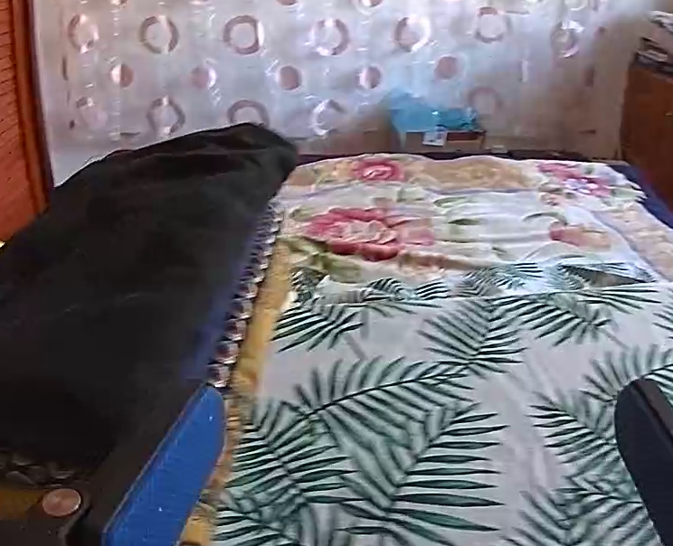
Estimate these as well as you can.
Prompt: Checking: how far is the floral blanket at pixel 460,212 from my camera right now? Use metres. Not visible? Then just say "n/a".
Response: From where the picture was taken, the floral blanket at pixel 460,212 is about 1.21m away.

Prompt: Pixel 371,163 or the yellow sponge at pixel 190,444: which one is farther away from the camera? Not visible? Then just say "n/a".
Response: n/a

Prompt: Give the depth of pixel 586,126 relative to the camera. Use metres.
Response: The camera sees pixel 586,126 at a depth of 2.04m.

